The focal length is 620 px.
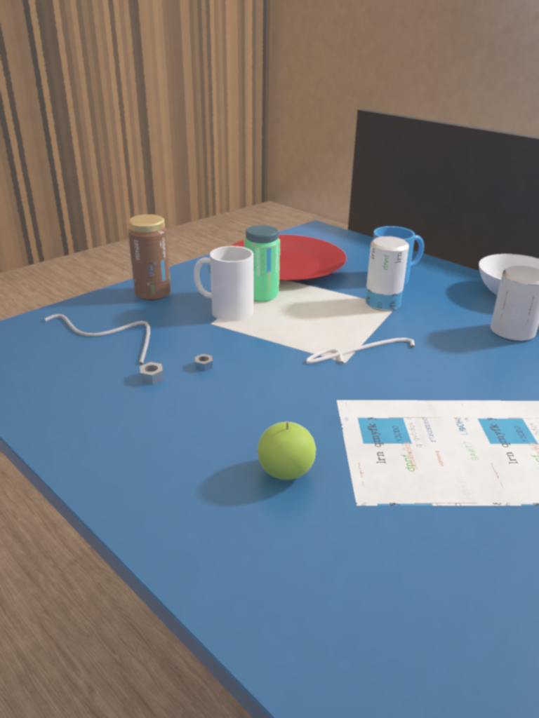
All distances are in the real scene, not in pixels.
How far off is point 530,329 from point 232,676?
0.76 m

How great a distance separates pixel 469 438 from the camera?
2.651ft

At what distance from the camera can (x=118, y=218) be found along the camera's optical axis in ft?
12.61

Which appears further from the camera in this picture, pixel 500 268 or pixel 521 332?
pixel 500 268

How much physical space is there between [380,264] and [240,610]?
68.4 centimetres

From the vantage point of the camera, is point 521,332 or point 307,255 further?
point 307,255

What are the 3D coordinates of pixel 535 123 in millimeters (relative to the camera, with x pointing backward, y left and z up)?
(-3129, -1352, 1199)

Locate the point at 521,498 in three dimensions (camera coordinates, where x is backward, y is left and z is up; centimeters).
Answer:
(-71.2, -29.1, -16.2)

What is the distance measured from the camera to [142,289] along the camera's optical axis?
113.8 centimetres

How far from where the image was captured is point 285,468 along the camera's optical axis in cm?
70.2

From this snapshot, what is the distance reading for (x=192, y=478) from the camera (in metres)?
0.73

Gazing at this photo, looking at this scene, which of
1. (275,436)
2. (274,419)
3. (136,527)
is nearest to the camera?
(136,527)

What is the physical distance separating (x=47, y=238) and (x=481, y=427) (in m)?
3.25

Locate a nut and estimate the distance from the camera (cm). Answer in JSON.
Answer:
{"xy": [151, 373], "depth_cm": 90.3}

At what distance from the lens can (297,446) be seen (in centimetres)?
70.1

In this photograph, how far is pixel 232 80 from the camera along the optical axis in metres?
4.06

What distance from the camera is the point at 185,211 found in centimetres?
419.1

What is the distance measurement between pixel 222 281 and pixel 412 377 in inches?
14.00
